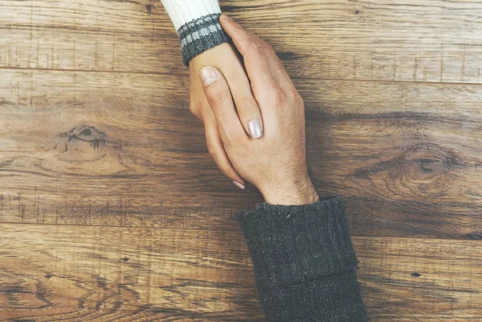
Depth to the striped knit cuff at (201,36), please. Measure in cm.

71.9

